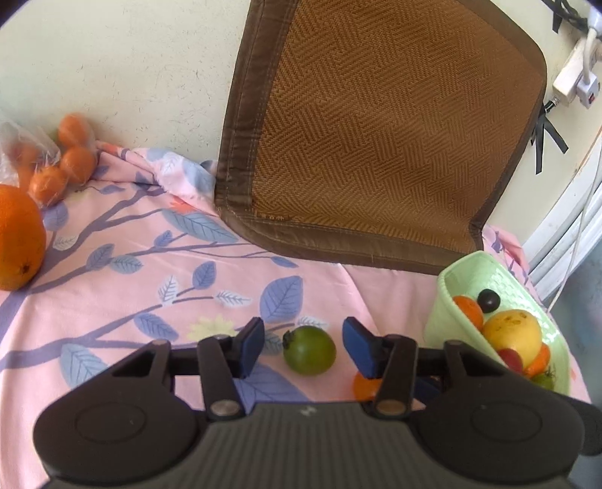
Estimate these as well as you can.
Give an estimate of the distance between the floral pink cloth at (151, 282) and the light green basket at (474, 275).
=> Around 12.3 inches.
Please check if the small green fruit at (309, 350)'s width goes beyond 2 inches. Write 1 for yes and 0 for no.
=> 0
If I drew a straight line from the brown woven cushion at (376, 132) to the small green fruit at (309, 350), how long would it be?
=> They're about 8.7 inches apart.
